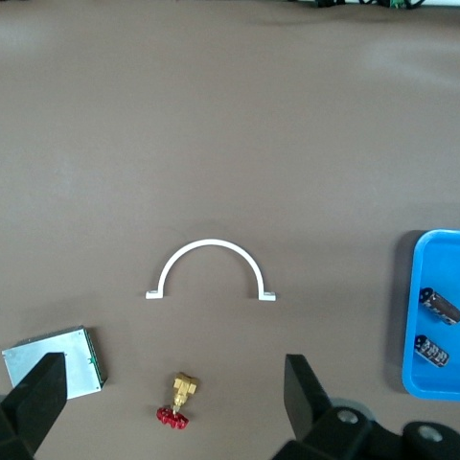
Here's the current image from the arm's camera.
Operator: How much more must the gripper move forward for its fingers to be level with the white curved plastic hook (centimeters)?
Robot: 39.7 centimeters
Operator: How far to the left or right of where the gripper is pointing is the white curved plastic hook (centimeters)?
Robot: left: 6.1 centimeters
